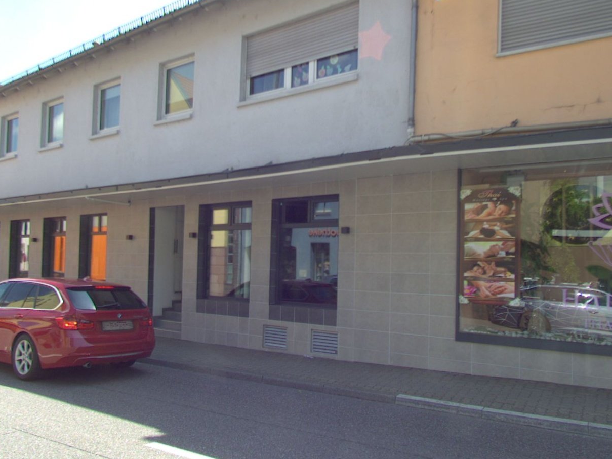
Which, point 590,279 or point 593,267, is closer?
point 593,267

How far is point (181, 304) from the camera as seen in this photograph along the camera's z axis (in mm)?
11614

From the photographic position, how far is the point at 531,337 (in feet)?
22.7

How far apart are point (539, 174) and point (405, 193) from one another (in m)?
2.04

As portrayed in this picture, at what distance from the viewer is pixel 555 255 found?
8626 mm

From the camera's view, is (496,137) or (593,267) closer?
(496,137)

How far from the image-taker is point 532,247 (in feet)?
24.5

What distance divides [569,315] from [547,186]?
82.2 inches

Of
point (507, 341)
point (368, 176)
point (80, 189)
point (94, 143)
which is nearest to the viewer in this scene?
point (507, 341)

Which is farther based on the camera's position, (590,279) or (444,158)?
(590,279)

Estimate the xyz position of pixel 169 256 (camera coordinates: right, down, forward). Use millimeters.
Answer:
(-3199, 619, 11569)

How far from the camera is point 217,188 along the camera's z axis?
32.4ft

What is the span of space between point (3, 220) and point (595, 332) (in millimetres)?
15494

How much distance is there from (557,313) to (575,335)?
0.75 m

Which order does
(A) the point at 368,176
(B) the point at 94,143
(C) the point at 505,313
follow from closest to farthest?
1. (C) the point at 505,313
2. (A) the point at 368,176
3. (B) the point at 94,143

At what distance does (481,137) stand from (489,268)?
191cm

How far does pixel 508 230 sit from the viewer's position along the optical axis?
716cm

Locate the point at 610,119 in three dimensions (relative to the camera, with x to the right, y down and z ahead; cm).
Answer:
(377, -133, 670)

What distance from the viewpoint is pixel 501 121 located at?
7.41 metres

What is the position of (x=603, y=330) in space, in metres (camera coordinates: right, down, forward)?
(3.92, 1.31, 7.01)

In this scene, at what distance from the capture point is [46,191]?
13657 mm

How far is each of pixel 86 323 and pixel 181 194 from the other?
4691 millimetres

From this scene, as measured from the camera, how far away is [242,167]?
9762 mm
